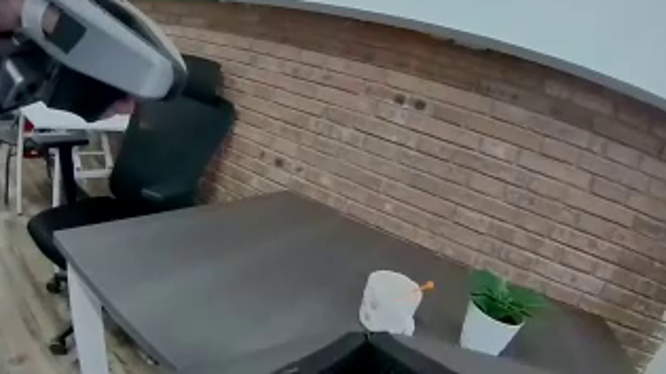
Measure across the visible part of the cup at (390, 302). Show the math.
Physical size ≈ 9.5 cm
Edge pixels: (362, 295), (415, 310)
Size in pixels = √((415 − 362)² + (310 − 295)²) = 55 px
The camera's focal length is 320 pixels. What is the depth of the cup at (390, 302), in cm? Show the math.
Depth = focal length × physical size ÷ size in pixels = 320 × 9.5 ÷ 55 = 55.3 cm
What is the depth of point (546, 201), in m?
0.908
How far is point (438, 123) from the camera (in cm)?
100.1
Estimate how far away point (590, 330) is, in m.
0.766
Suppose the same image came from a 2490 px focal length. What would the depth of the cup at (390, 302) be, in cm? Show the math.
Depth = focal length × physical size ÷ size in pixels = 2490 × 9.5 ÷ 55 = 430.1 cm
